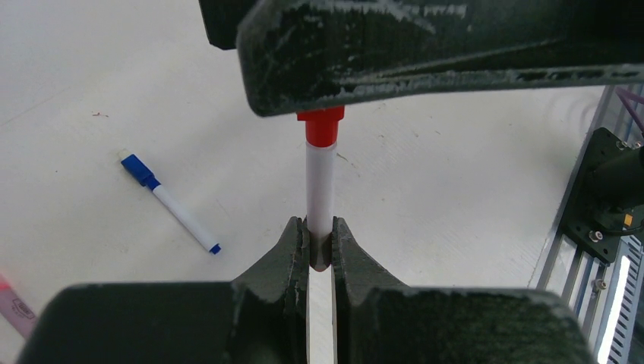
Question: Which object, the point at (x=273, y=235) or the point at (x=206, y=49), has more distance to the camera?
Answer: The more distant is the point at (x=206, y=49).

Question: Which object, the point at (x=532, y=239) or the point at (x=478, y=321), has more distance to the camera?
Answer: The more distant is the point at (x=532, y=239).

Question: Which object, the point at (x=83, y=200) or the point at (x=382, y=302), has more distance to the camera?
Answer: The more distant is the point at (x=83, y=200).

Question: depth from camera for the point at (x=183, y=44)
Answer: Roughly 0.325 meters from the viewpoint.

